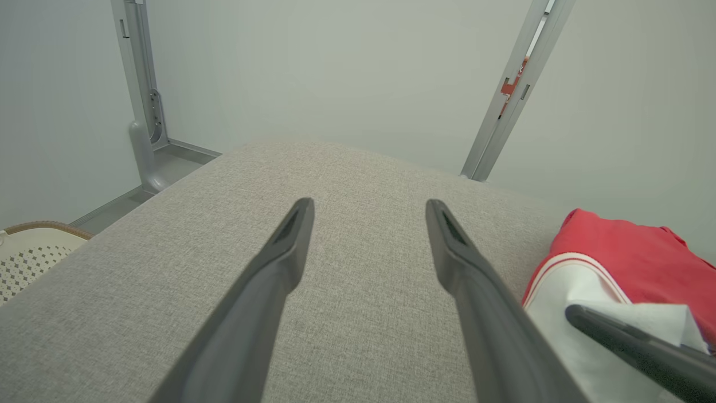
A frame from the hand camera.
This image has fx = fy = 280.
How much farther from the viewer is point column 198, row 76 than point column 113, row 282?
60.1 cm
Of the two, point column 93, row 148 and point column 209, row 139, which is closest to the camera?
Point column 93, row 148
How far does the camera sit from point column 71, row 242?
50.4 cm
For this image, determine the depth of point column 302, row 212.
9.5 cm
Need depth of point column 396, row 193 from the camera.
36.3 cm
